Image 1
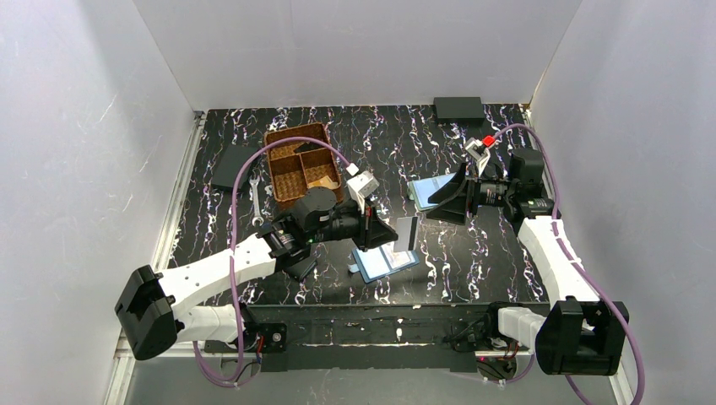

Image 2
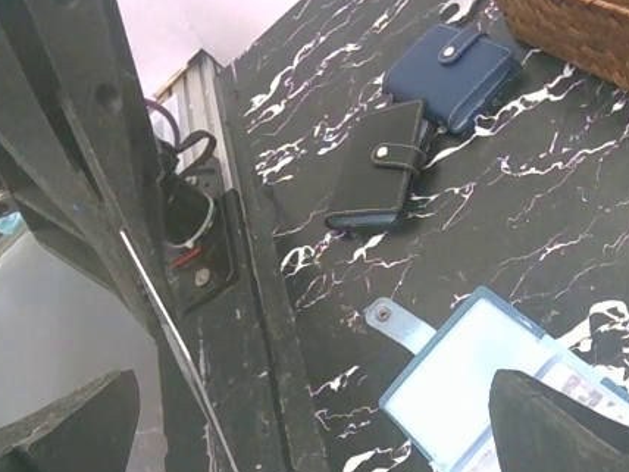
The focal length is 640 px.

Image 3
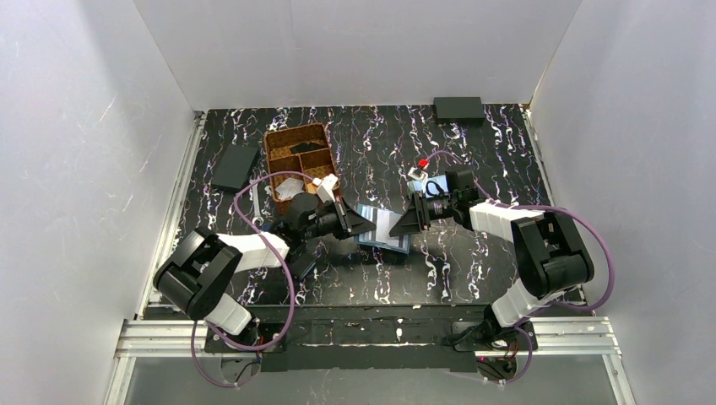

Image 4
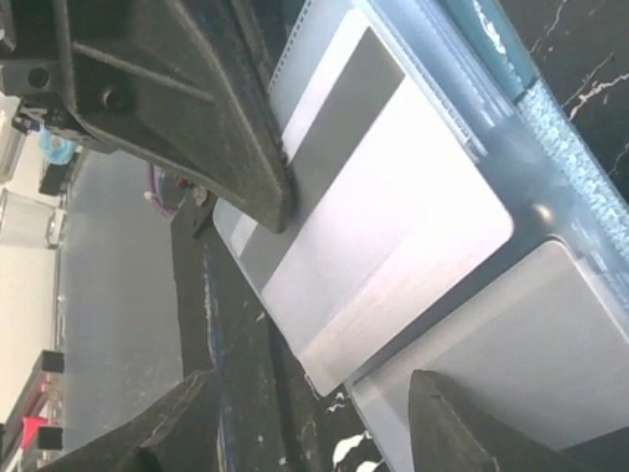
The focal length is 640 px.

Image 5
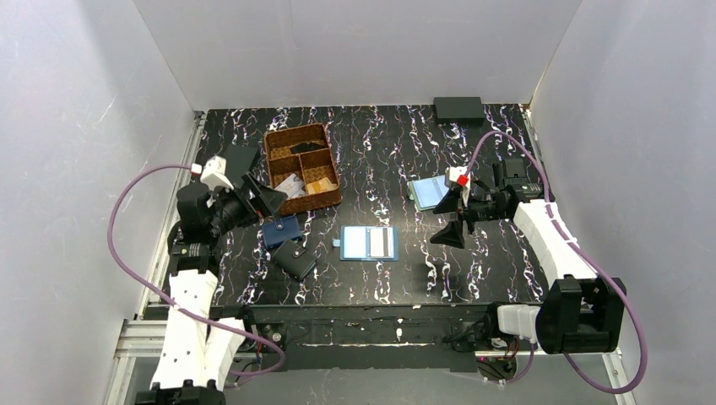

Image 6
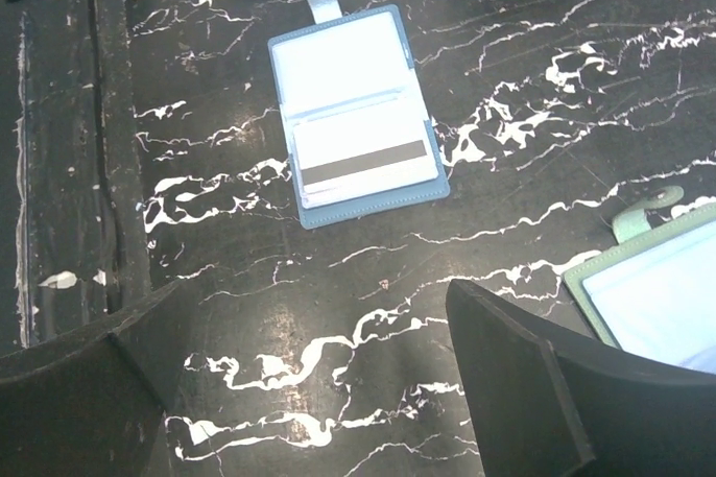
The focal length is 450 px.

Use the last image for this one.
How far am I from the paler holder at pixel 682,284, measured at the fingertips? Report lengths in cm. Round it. About 24 centimeters
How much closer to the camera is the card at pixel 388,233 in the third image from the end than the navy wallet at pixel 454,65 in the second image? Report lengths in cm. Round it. 38 centimeters
